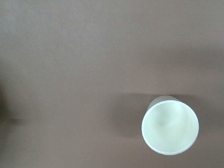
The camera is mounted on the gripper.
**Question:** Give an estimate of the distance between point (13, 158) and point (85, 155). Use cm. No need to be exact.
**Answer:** I get 13 cm.

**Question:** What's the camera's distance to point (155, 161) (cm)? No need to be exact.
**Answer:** Somewhere near 43 cm.

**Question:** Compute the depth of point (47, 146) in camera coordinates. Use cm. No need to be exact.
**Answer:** That's 45 cm.

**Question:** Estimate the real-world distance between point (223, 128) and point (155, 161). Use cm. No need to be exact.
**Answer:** Estimated: 13 cm.

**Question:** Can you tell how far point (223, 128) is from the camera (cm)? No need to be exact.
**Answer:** The depth is 41 cm.

